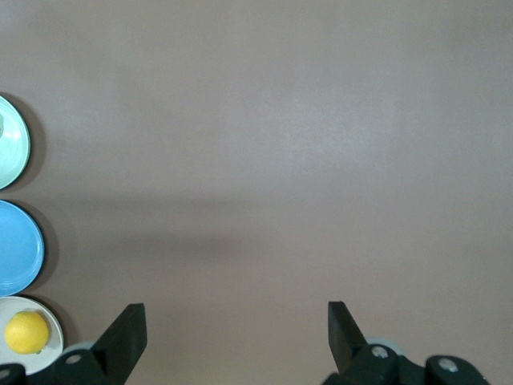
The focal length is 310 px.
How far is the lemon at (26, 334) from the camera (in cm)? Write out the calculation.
Physical size ≈ 7.8 cm
Edges: (26, 311), (26, 354)
Size in pixels = 354 - 311 = 43 px
Distance from the camera = focal length · physical size / size in pixels = 310 · 7.8 / 43 = 56.2 cm
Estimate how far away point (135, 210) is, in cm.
60.9
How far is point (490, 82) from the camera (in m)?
0.57
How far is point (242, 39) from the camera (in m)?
0.57
